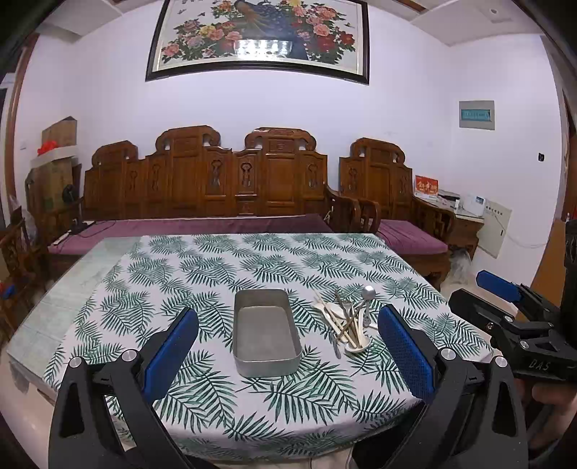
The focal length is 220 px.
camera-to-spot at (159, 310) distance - 48.2 centimeters
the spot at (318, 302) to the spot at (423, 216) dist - 146.3 centimeters
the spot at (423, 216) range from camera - 155.1 centimeters
